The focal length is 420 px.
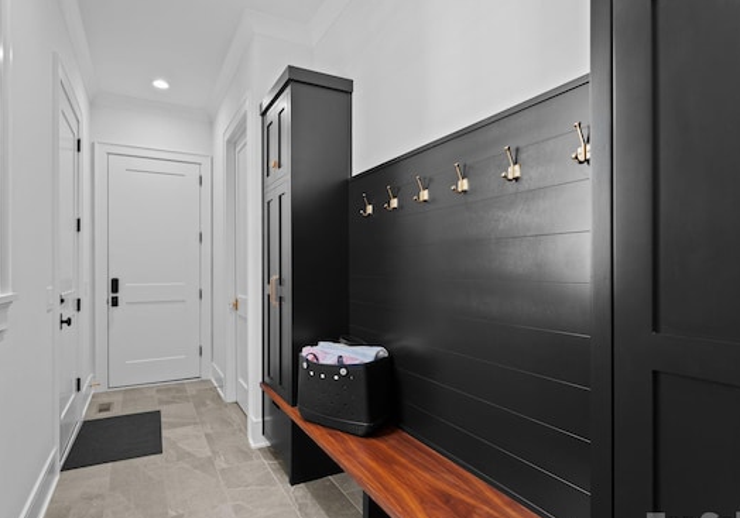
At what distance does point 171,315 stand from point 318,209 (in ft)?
8.71

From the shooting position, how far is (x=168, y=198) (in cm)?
424

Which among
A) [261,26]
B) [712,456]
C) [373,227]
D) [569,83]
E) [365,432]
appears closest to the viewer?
[712,456]

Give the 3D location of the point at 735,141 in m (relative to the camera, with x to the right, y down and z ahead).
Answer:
(0.54, -0.17, 0.67)

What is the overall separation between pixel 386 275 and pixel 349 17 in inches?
65.2

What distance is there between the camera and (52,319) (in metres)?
2.28

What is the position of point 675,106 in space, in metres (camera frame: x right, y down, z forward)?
(0.50, -0.25, 0.74)

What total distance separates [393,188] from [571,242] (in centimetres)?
99

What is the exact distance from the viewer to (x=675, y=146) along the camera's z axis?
74 cm

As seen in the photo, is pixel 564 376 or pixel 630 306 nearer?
pixel 630 306

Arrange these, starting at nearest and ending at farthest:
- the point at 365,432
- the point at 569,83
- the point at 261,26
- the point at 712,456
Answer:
the point at 712,456
the point at 569,83
the point at 365,432
the point at 261,26

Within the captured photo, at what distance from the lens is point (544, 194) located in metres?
1.33

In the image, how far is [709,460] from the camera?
673 millimetres

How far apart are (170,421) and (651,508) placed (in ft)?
10.9

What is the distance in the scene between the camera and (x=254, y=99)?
297 cm

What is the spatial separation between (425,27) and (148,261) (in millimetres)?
3474

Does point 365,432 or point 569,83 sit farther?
point 365,432

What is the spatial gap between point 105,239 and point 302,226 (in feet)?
8.72

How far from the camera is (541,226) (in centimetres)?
134

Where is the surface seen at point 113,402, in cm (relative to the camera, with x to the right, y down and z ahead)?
(-231, 130, 357)

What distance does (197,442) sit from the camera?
280 centimetres

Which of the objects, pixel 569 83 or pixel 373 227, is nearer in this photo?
pixel 569 83

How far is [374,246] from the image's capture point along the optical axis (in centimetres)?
223
